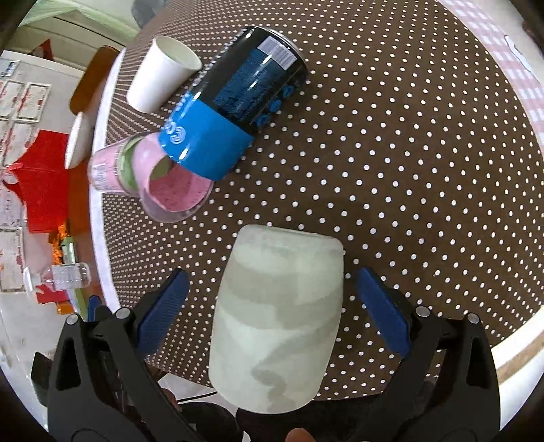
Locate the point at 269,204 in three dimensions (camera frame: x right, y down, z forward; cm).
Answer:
(-0.2, -0.5, 15.9)

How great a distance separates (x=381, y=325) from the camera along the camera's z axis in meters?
0.08

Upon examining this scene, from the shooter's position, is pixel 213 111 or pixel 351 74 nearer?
pixel 213 111

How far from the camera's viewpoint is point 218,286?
17.6cm

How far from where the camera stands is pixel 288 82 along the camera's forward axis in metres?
0.12

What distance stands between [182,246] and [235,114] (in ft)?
0.47

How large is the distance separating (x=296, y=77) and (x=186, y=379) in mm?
358

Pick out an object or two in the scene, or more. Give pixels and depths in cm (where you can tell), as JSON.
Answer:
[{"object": "pale green frosted cup", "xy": [277, 316]}, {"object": "brown polka-dot tablecloth", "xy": [391, 163], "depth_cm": 12.4}]

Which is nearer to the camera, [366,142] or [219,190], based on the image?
[366,142]

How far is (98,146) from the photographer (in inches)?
13.32

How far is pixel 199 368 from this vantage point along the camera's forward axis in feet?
0.62

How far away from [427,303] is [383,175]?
9.8 centimetres

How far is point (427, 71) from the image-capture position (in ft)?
0.35

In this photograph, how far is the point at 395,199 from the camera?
123 millimetres

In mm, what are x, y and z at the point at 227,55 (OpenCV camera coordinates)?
(-29, -100, 106)

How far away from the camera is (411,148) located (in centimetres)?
11.7

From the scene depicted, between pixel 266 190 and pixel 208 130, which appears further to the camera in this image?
pixel 266 190

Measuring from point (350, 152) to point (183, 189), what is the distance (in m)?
0.13
